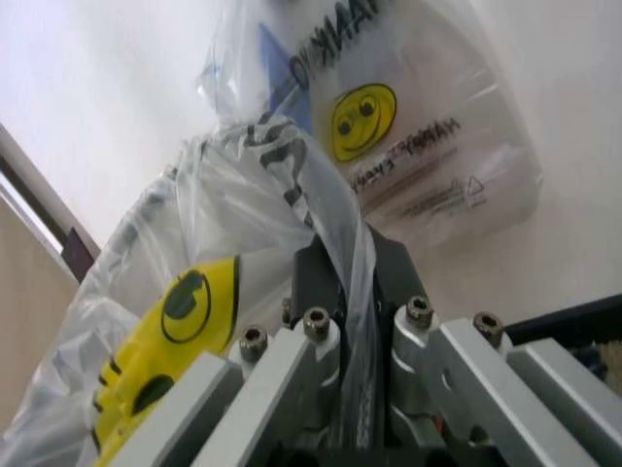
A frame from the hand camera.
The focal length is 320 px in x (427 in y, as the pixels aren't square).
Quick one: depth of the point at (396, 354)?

3.7 inches.

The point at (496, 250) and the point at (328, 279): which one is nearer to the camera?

The point at (328, 279).

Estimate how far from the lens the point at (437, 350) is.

3.2 inches.

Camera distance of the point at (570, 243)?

14.8 inches.

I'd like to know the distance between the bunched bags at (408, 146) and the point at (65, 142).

29.3 inches.

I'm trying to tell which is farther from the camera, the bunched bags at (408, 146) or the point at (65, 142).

The point at (65, 142).

